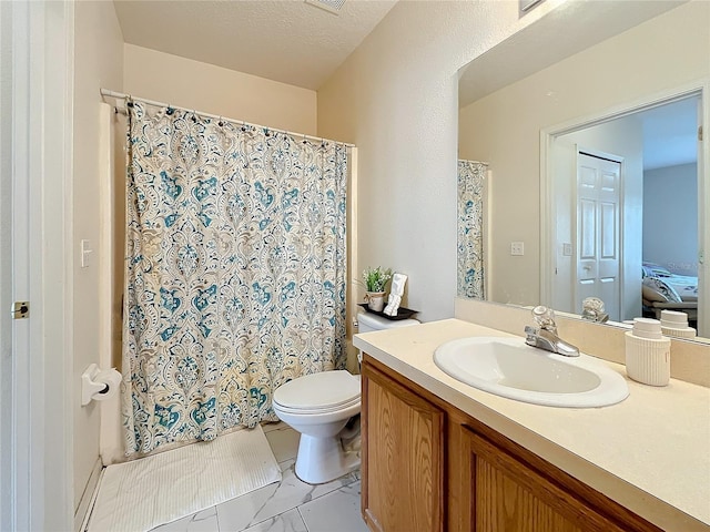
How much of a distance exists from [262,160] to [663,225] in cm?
183

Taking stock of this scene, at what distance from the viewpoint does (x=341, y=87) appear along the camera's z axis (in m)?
2.37

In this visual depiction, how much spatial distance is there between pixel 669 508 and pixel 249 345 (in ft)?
5.98

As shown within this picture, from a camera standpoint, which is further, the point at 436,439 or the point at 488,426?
the point at 436,439

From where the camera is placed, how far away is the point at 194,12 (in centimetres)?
182

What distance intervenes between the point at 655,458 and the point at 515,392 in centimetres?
22

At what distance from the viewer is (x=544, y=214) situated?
1.12 m

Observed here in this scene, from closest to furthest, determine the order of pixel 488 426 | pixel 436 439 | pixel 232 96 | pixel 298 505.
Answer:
1. pixel 488 426
2. pixel 436 439
3. pixel 298 505
4. pixel 232 96

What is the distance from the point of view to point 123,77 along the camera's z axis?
2086mm

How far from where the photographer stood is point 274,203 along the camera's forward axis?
1.91 m

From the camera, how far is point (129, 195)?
157 cm

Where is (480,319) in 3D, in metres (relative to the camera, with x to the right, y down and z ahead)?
(0.53, 0.23, 1.28)

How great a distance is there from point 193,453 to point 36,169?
4.98 feet

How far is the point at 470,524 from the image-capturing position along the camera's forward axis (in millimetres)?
670

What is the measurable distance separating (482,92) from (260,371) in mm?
1909

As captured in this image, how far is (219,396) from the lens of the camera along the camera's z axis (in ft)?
5.86

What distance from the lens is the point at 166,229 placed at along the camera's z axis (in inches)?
64.0

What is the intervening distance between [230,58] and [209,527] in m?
2.82

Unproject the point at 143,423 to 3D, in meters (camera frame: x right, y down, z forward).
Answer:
(-1.12, 0.84, 1.61)

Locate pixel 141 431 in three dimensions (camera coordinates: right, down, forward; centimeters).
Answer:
(-113, 88, 161)

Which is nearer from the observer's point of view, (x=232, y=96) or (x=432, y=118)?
(x=432, y=118)

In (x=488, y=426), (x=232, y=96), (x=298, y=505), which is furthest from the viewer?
(x=232, y=96)

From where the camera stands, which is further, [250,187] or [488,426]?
[250,187]
